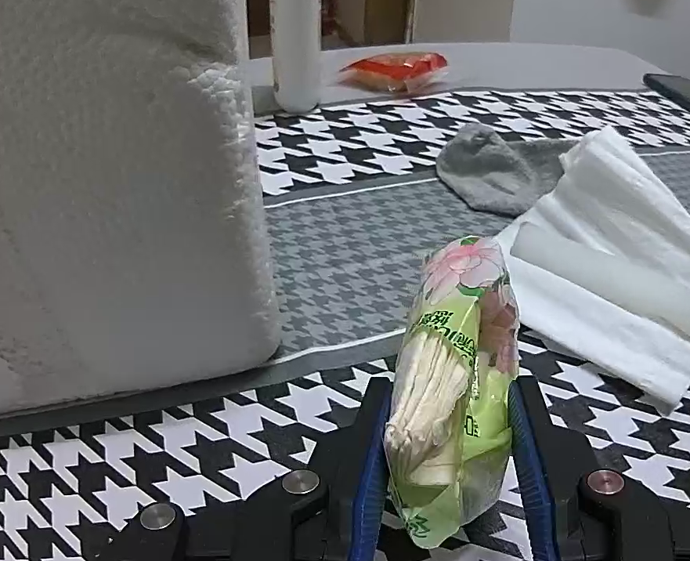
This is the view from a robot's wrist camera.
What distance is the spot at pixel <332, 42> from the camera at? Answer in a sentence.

The depth of the spot at pixel <332, 42> is 313 cm.

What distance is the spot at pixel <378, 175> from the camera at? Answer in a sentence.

The depth of the spot at pixel <378, 175> is 28 cm.

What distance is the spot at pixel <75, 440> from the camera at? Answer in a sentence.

The depth of the spot at pixel <75, 440> is 16 cm.

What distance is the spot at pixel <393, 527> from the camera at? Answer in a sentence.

The depth of the spot at pixel <393, 527> is 13 cm.

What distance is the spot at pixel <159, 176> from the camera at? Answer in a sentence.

The depth of the spot at pixel <159, 176> is 12 cm.

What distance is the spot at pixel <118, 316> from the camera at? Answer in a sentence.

The depth of the spot at pixel <118, 316> is 14 cm.

